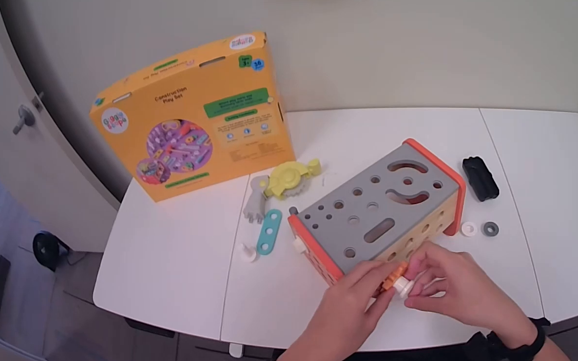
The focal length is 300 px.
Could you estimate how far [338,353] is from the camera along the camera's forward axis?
295mm

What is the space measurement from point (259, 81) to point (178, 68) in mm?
159

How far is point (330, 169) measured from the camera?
2.297 ft

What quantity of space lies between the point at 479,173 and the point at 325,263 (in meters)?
0.413

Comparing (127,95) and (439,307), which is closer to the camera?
(439,307)

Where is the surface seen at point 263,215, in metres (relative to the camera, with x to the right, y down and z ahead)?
(-0.056, 0.074, 0.642)

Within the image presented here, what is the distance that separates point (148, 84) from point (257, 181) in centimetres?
31.0

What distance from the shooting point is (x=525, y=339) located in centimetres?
22.9

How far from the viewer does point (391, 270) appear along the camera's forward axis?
0.331 meters

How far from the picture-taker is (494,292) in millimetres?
261

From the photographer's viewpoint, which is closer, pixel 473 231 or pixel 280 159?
pixel 473 231

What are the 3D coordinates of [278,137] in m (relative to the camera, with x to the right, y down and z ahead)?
(-0.024, -0.092, 0.649)

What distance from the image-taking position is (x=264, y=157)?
0.695 metres

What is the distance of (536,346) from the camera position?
0.733ft

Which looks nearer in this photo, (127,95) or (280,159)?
(127,95)

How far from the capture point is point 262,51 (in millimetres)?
504

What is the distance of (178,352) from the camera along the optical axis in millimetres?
1195

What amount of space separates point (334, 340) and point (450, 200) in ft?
0.910

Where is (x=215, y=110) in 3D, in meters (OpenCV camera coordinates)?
(-0.152, -0.137, 0.581)

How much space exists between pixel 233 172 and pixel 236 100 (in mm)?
202

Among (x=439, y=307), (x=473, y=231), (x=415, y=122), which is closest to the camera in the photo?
(x=439, y=307)

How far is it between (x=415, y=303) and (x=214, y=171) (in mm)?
534

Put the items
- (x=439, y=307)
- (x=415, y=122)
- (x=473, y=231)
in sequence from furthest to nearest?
(x=415, y=122), (x=473, y=231), (x=439, y=307)
